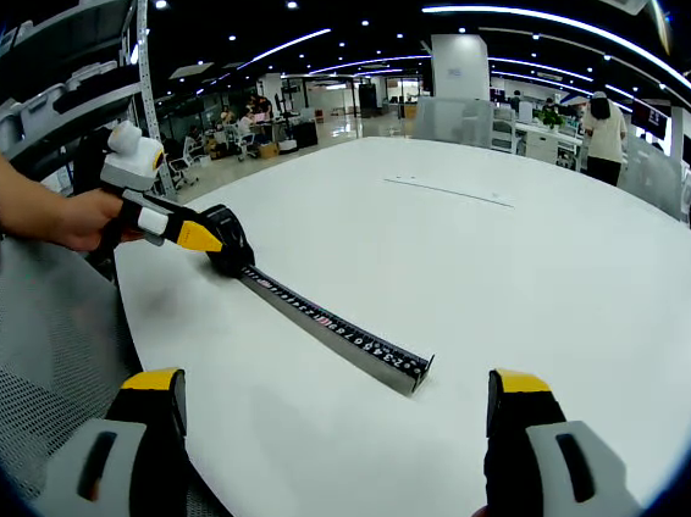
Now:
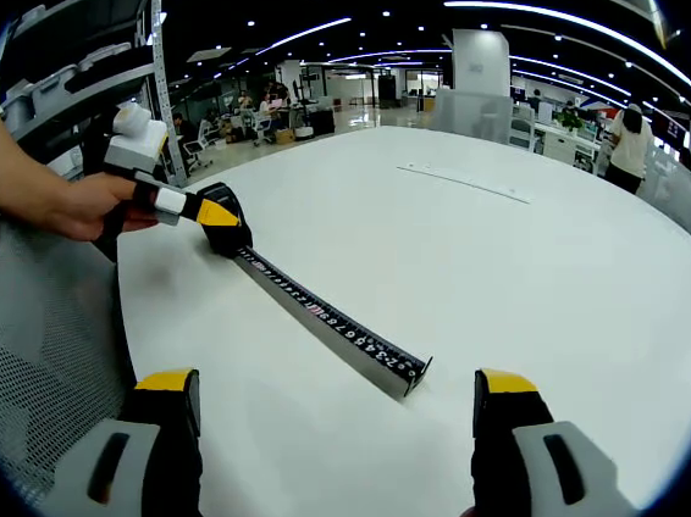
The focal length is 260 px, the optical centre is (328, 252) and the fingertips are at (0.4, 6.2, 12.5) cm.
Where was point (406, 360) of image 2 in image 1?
[410, 359]
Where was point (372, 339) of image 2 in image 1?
[379, 344]
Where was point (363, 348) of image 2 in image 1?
[371, 352]
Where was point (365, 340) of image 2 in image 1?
[372, 345]
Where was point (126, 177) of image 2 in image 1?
[117, 195]
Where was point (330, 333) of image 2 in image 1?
[339, 341]
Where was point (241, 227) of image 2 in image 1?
[243, 247]
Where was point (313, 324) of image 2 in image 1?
[322, 334]
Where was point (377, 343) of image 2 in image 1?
[384, 346]
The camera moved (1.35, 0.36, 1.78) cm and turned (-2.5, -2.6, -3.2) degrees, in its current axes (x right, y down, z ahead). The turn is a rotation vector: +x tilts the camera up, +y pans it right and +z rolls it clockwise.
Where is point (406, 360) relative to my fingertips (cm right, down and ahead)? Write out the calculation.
Same point in image 1: (410, 359)
Lens distortion: too large to triangulate
Depth by eye ≈ 15.9 cm
Right of the camera ≈ 5.2 cm
Down from the camera ≈ 7.2 cm
Offset = (right, down, depth) - fingertips = (5.2, 7.2, 15.9) - (0.4, 6.2, 12.5) = (4.8, 1.0, 3.4) cm
Is that point where the fingertips would close? no
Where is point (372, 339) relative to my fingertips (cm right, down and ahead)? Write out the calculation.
Same point in image 1: (379, 344)
Lens distortion: small
Corrected for the turn = (379, 344) rotated by (2.5, 2.6, 3.2) degrees = (386, 335)
Disparity in x = 386 - 372 = 14 px
Pixels from centre = 386 - 328 = 58 px
Depth = (focal length · move right - pixels from centre · move ahead) / disparity = (260 · 1.35 - 58 · 1.78) / 14 = (351 - 103.24) / 14 = 247.76 / 14 = 17.7 cm
Right of the camera ≈ 3.2 cm
Down from the camera ≈ 6.2 cm
Offset = (right, down, depth) - fingertips = (3.2, 6.2, 17.7) - (0.4, 6.2, 12.5) = (2.8, 0.0, 5.2) cm
Is that point where the fingertips would close? no
